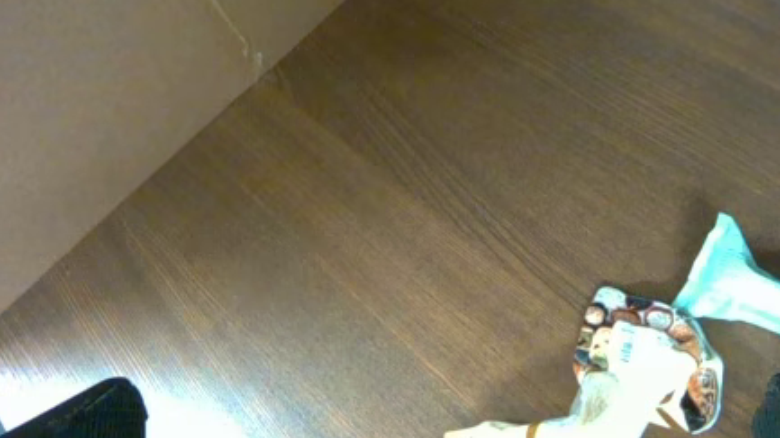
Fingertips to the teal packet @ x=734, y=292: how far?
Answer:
Around 360 mm to the teal packet @ x=734, y=292.
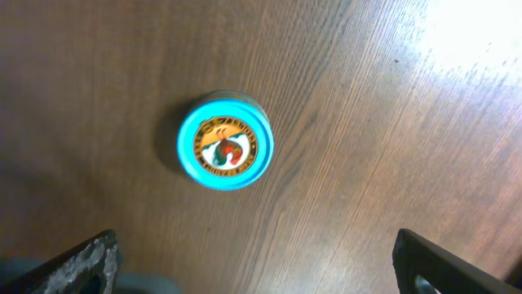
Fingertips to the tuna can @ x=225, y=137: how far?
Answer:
Around 114 mm to the tuna can @ x=225, y=137.
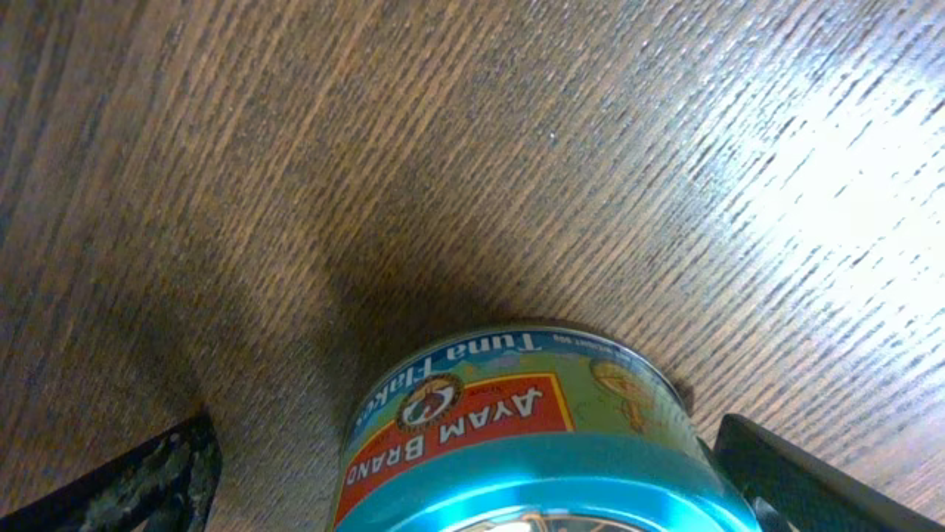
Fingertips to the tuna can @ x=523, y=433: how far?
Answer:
Around 30 mm to the tuna can @ x=523, y=433.
